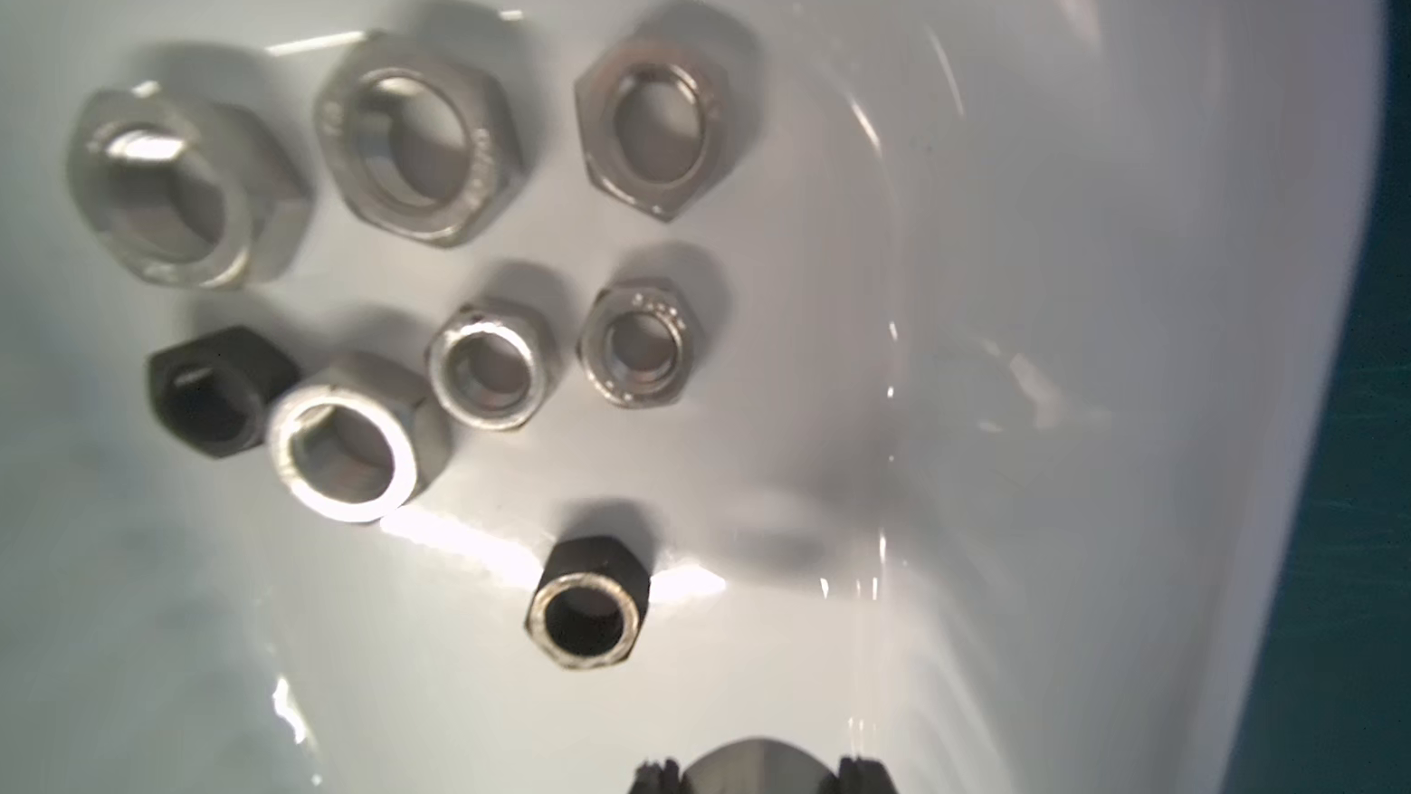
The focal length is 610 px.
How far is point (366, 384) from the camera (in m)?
0.10
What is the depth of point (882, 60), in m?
0.09
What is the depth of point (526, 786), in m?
0.14
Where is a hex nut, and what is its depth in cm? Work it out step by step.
Pixel: (593, 590)
Edges: (538, 585), (641, 621)
Size in the image = √((641 − 538)² + (621 − 585)²) = 109 px
Actual size ≈ 1.9 cm
Depth = focal length × actual size ÷ size in the image = 610 × 1.9 ÷ 109 = 10.6 cm
